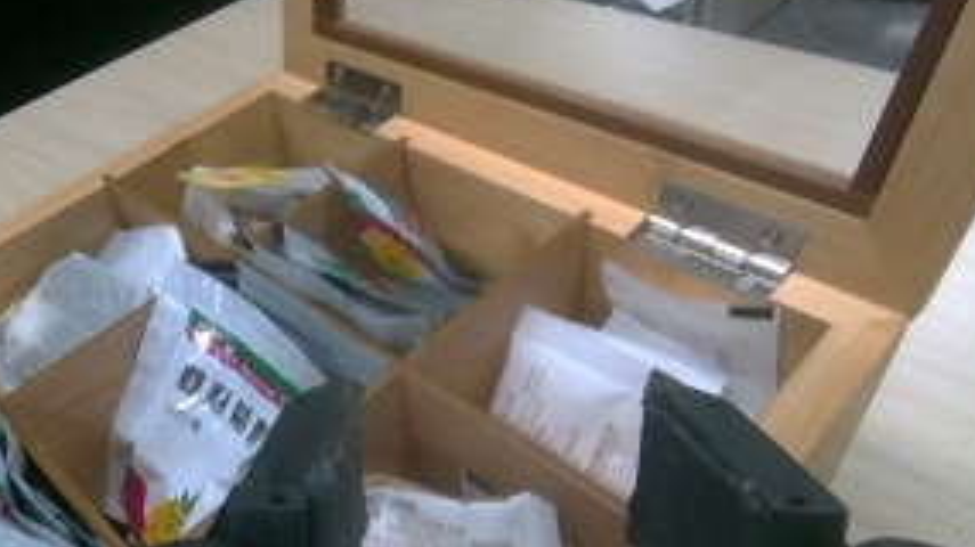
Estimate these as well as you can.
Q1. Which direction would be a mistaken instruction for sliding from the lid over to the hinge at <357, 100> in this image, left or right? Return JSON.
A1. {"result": "right"}

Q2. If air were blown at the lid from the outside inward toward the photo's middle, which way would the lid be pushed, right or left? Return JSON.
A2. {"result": "left"}

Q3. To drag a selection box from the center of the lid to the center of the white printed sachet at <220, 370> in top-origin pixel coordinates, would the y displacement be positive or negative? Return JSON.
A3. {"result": "positive"}

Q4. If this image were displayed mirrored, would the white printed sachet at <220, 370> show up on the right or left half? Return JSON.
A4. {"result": "right"}

